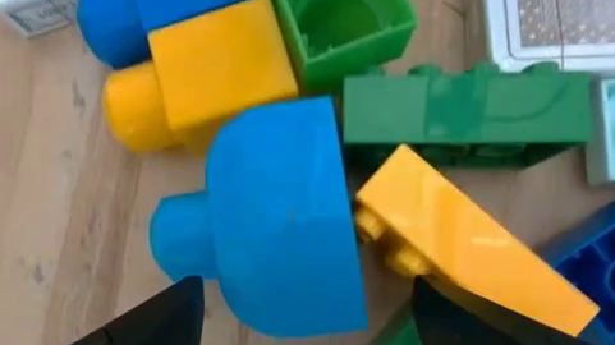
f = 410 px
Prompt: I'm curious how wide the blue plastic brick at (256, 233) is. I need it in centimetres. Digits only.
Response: 5.6

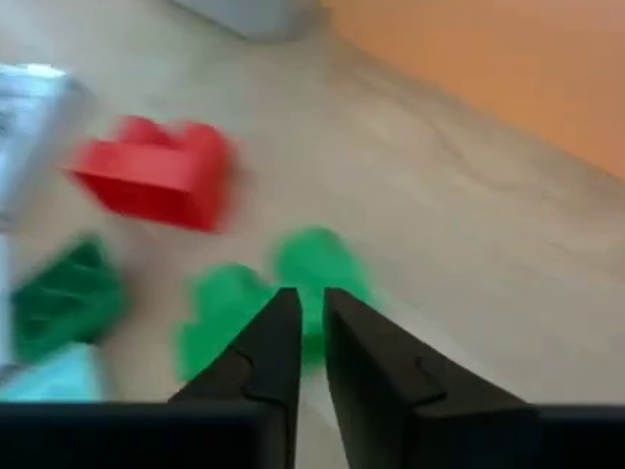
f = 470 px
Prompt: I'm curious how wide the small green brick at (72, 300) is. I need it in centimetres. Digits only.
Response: 4.8

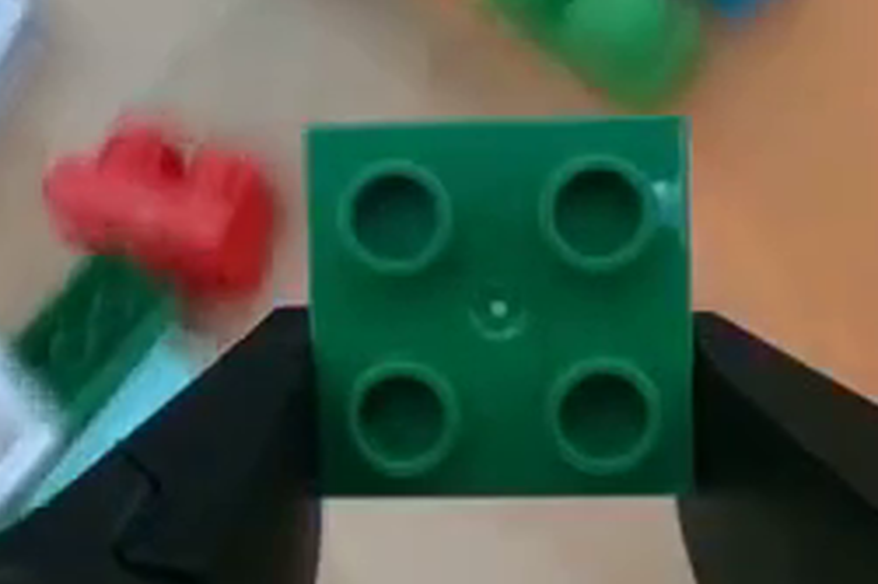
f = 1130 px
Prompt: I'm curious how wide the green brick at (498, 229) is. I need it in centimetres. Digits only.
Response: 3.0

